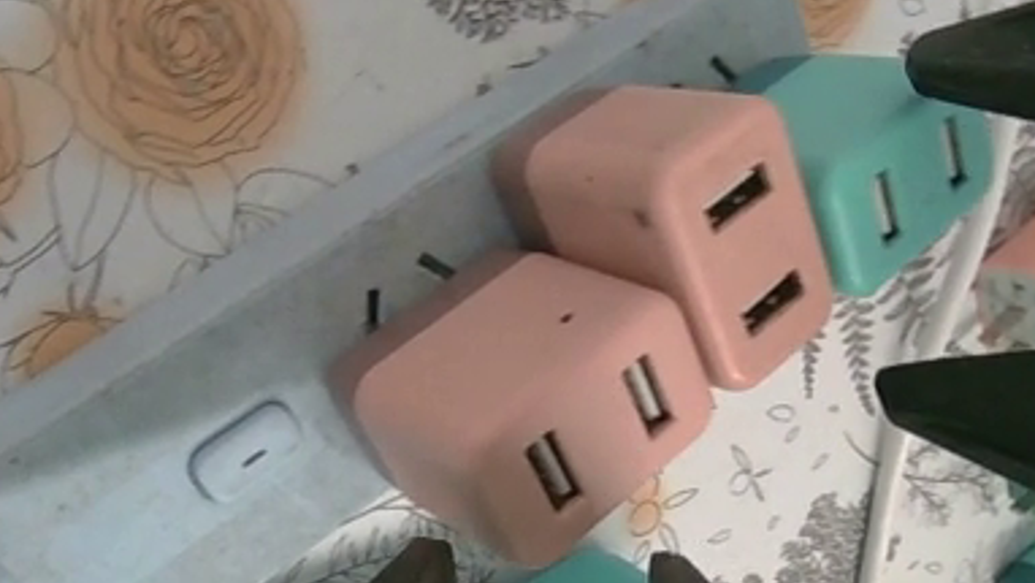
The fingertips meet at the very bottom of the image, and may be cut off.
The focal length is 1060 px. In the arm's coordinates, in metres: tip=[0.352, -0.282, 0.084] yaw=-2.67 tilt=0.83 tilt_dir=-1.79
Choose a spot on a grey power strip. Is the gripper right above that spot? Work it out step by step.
Grey power strip: pixel (174, 465)
Where the gripper would land: (546, 566)
Offset right in the picture ≈ -0.038 m
Offset up in the picture ≈ 0.009 m
Picture right, in the arm's axes = (cos(yaw), sin(yaw)) = (cos(-2.67), sin(-2.67)) = (-0.891, -0.454)
Picture up, in the arm's axes = (-sin(yaw), cos(yaw)) = (0.454, -0.891)
Move = offset right × picture right + offset up × picture up = -0.038 × (-0.891, -0.454) + 0.009 × (0.454, -0.891) = (0.038, 0.009) m
New position = tip + move = (0.352, -0.282) + (0.038, 0.009) = (0.390, -0.273) m
Length of the move = √(0.038² + 0.009²) = 0.039 m
Lined up (within 0.02 m)? 0.039 ≥ 0.02, so no
